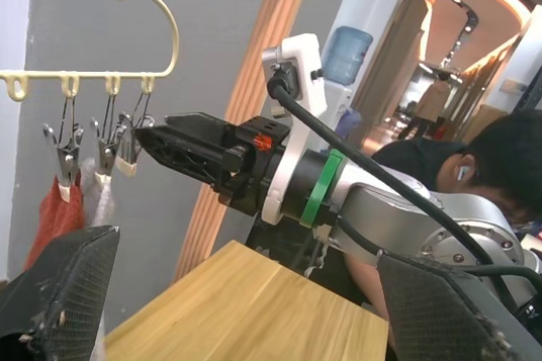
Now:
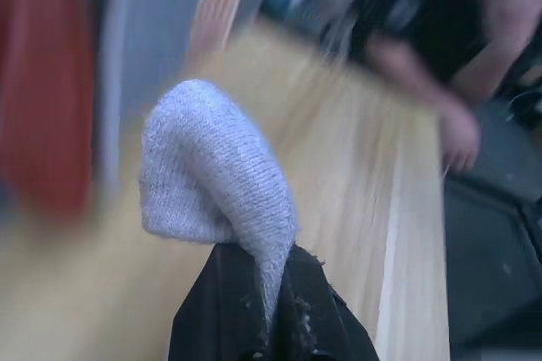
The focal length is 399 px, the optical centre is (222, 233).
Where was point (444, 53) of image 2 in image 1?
hidden
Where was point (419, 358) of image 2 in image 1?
out of view
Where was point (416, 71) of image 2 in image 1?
hidden
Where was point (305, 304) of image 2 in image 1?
on the gripper
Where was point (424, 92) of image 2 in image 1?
hidden
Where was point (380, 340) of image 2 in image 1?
out of view
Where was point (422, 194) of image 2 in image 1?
out of view
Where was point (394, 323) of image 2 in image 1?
out of view
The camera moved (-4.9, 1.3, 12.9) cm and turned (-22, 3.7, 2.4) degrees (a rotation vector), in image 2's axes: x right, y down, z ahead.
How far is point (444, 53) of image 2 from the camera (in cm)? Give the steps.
Match in image 1: hidden, so can't triangulate
Depth: about 83.7 cm
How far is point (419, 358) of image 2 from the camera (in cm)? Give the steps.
Match in image 1: out of view, so can't triangulate
Depth: about 25.1 cm
